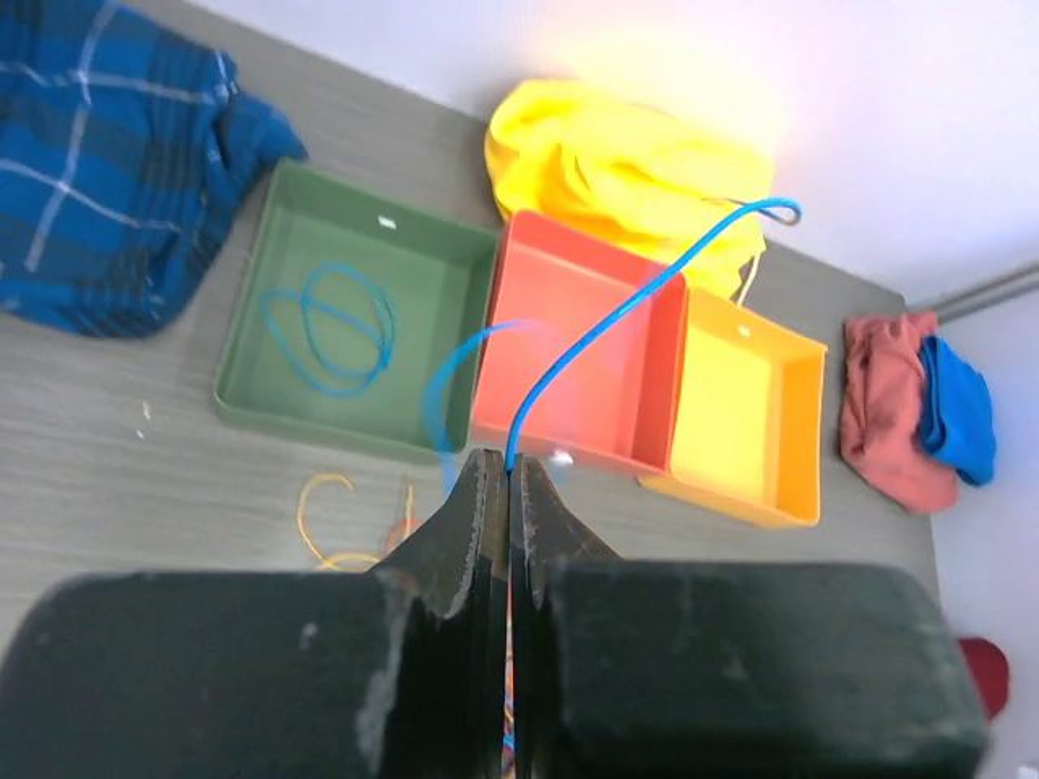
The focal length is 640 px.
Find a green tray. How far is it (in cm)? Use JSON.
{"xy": [431, 260], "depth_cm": 58.2}
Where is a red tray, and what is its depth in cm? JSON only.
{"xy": [607, 409], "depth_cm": 61.2}
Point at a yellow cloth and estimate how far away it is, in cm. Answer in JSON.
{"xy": [622, 171], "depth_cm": 55.9}
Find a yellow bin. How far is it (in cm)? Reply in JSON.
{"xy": [744, 450], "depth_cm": 67.8}
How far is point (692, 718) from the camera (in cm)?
3.0
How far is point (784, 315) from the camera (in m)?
0.77
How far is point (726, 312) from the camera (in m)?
0.66
